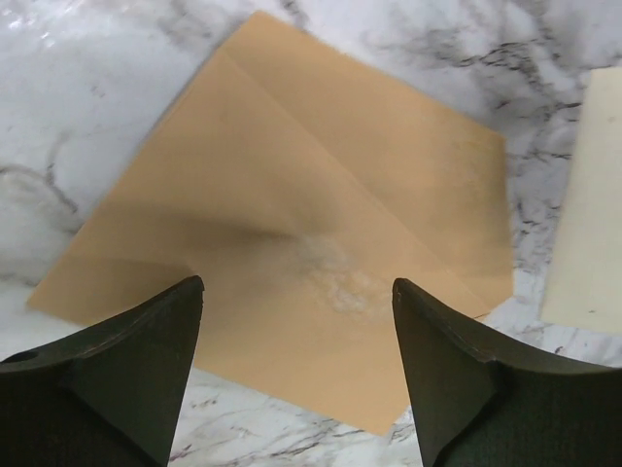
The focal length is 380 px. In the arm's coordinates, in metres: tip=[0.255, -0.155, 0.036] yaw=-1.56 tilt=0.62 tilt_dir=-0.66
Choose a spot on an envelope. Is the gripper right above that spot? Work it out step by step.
Envelope: at (301, 180)
Where the gripper would land: (277, 261)
Error right in the image: about 0.012 m
Error up in the image: about 0.036 m
Image right, in the arm's axes = (cos(yaw), sin(yaw)) = (cos(-1.56), sin(-1.56)) = (0.011, -1.000)
Image up, in the arm's axes = (-sin(yaw), cos(yaw)) = (1.000, 0.011)
Move = error right * image right + error up * image up = 0.012 * (0.011, -1.000) + 0.036 * (1.000, 0.011) = (0.036, -0.012) m
New position = tip + move = (0.255, -0.155) + (0.036, -0.012) = (0.291, -0.167) m
Length of the move = sqrt(0.036^2 + (-0.012)^2) = 0.038 m
Lined up (within 0.02 m)? 0.038 >= 0.02, so no
